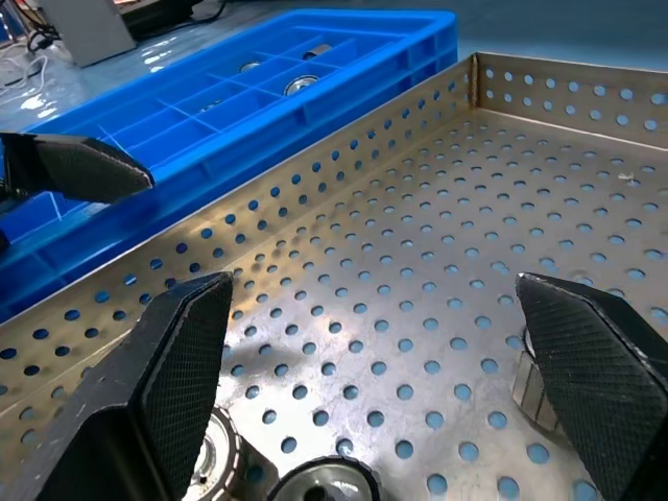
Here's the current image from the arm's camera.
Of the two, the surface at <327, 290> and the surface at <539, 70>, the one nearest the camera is the surface at <327, 290>.
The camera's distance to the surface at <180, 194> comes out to 22.4 centimeters.
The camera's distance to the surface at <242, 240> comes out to 23.9 centimeters.
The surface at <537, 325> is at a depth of 9.2 centimeters.
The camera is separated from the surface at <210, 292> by 8.3 centimeters.
